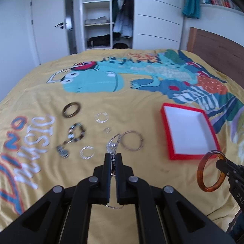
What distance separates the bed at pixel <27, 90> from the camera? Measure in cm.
Roughly 52.1 cm.

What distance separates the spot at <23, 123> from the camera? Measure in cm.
Roughly 34.1 cm.

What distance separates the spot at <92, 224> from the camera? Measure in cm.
Roughly 16.8 cm.

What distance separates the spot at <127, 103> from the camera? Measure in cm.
Roughly 44.4 cm.

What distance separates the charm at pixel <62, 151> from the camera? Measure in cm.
Roughly 29.3 cm.

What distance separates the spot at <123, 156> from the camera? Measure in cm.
Roughly 30.0 cm.

